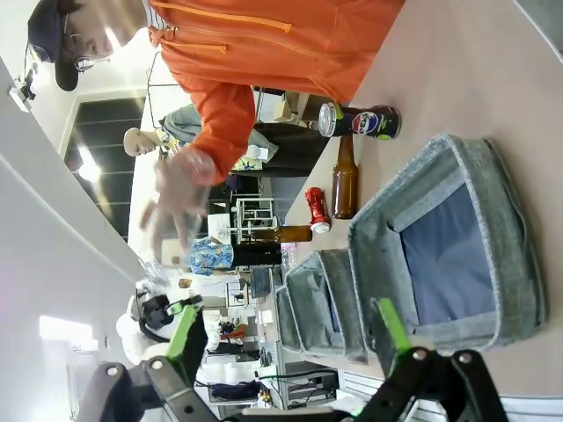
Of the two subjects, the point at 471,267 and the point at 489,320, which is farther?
the point at 471,267

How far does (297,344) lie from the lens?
3.630 ft

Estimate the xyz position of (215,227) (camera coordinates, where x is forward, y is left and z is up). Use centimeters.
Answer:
(558.2, 121.2, -15.4)

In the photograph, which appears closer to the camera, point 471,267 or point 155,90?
point 471,267

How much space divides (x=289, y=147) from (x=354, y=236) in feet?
4.149

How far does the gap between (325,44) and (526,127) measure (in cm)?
41.0

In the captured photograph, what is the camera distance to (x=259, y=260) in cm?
490.9

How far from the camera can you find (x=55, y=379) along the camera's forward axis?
2.033m

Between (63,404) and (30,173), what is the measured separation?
2.097 meters

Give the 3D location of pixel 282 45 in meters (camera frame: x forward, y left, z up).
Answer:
(0.537, 0.000, 0.327)

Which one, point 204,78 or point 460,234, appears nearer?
point 460,234

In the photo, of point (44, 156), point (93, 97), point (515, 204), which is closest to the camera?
point (515, 204)

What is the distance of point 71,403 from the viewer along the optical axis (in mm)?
2073

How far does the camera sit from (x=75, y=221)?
298.4cm

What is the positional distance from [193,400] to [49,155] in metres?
3.395

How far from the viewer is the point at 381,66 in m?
0.529

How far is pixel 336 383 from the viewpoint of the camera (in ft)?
7.685

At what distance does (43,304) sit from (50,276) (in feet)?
1.016

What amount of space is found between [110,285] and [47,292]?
1444mm

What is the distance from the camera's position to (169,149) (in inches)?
69.81

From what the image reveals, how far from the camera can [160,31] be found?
501 millimetres

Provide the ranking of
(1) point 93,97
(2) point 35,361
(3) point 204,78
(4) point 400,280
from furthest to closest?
1. (1) point 93,97
2. (2) point 35,361
3. (3) point 204,78
4. (4) point 400,280

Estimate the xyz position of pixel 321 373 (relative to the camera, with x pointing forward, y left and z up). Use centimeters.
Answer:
(229.0, -30.6, -122.1)
